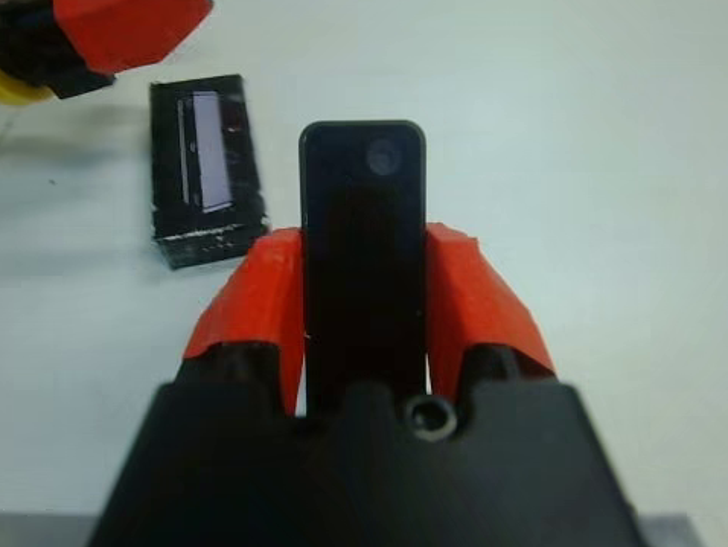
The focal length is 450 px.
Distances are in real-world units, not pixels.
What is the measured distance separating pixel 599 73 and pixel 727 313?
189 millimetres

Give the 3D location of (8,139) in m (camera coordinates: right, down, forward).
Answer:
(-0.206, -0.078, 0.260)

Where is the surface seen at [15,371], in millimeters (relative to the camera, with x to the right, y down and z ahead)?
(-150, 42, 193)

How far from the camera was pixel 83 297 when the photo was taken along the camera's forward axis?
212 millimetres

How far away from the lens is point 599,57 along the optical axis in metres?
0.336

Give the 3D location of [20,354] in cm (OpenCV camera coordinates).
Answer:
(-15.1, 3.5, 19.7)

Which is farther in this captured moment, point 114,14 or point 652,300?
point 652,300

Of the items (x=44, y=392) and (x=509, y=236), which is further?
(x=509, y=236)

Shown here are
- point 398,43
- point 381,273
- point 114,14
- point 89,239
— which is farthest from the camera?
point 398,43

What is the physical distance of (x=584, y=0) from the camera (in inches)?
14.74

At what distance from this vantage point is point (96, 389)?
191 millimetres

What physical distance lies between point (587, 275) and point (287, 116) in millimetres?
195

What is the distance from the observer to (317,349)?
11.3 cm

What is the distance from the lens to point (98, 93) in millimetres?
283

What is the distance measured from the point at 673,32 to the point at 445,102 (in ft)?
0.712

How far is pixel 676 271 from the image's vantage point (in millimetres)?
242

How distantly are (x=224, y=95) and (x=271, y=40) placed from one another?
95 mm

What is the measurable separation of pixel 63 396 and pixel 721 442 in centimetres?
28.4

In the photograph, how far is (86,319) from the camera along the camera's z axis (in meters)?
0.207

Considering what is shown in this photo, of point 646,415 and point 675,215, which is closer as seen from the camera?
point 646,415

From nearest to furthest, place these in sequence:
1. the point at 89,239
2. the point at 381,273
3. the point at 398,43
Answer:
the point at 381,273
the point at 89,239
the point at 398,43

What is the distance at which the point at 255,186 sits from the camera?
220 mm

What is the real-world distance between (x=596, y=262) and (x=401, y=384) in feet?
0.572
